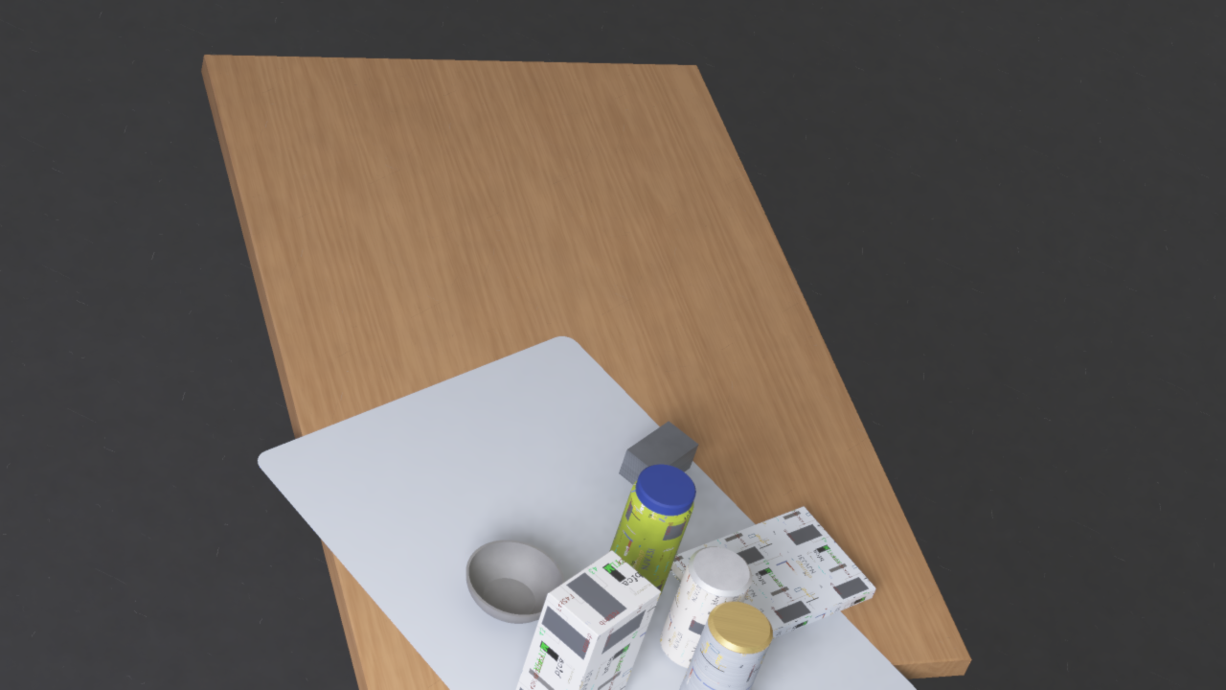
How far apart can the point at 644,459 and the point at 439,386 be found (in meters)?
0.246

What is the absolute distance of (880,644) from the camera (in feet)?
8.828

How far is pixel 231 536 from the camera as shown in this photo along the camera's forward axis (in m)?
3.804

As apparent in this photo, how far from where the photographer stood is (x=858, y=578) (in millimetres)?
2732

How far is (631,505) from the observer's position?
2.571 m

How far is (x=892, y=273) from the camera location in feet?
15.226

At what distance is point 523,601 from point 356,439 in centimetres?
26.9

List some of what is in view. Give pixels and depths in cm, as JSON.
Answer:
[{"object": "book", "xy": [792, 570], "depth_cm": 271.7}, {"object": "jar", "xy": [655, 521], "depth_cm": 255.7}]

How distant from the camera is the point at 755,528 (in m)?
2.749

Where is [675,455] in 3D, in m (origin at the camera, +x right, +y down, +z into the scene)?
(0.068, 0.120, 2.769)

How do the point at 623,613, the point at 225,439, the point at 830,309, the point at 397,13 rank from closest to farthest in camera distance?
1. the point at 623,613
2. the point at 225,439
3. the point at 830,309
4. the point at 397,13

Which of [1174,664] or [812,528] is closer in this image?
[812,528]

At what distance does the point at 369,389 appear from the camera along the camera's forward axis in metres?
2.786

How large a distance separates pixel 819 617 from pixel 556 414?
375 millimetres

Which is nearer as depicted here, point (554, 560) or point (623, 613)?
point (623, 613)

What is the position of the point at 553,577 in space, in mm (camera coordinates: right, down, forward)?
(-61, 238, 2615)

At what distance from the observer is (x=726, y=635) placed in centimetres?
247.9

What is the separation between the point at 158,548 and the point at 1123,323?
1.894 meters
